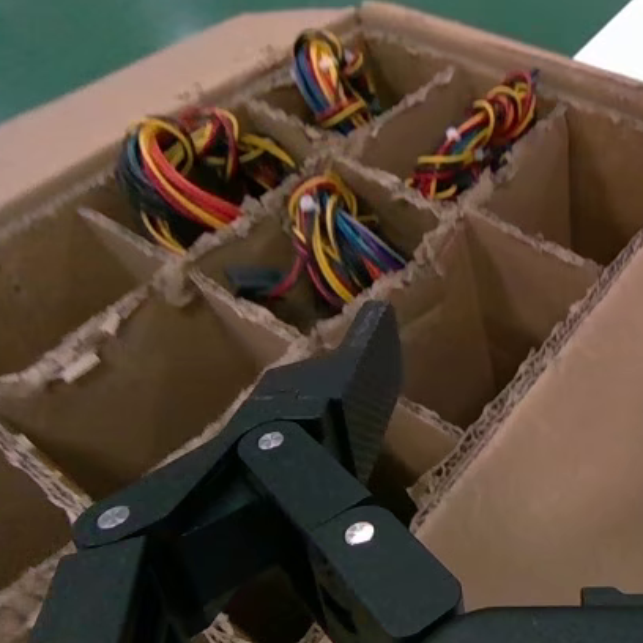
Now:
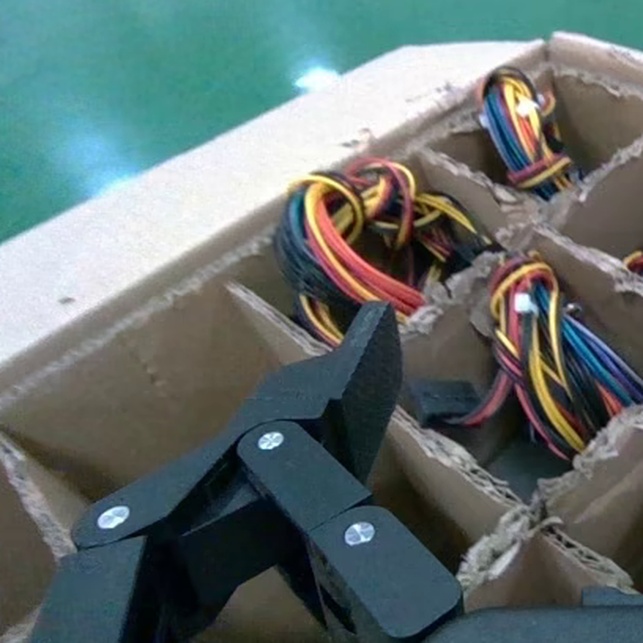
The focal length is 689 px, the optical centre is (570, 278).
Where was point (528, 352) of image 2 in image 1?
[312, 238]
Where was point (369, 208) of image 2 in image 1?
[198, 146]
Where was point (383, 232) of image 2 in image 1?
[215, 167]
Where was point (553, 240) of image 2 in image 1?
[348, 165]
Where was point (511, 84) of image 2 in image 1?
[316, 44]
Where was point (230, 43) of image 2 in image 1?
[89, 11]
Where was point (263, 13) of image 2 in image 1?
out of view
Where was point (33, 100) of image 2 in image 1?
out of view
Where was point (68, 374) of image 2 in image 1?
out of view
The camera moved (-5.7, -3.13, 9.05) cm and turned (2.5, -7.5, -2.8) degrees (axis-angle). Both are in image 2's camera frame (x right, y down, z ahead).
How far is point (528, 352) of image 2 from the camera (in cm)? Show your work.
Same point in image 1: (312, 238)
Lens distortion: small
Corrected for the turn = (312, 238) rotated by (-2.5, 7.5, 2.8) degrees = (412, 259)
Shift in x = 412 - 528 = -116 px
Pixels from centre = 412 - 570 = -158 px
Depth = (focal length × move right - pixels from centre × move ahead) / shift = (689 × (-5.7) - (-158) × 9.05) / (-116) = (-3927.3 - (-1429.9)) / (-116) = -2497.4 / (-116) = 21.5 cm
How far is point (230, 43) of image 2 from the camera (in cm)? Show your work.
Same point in image 1: (89, 11)
Lens distortion: too large to triangulate
Estimated depth ≈ 245.9 cm
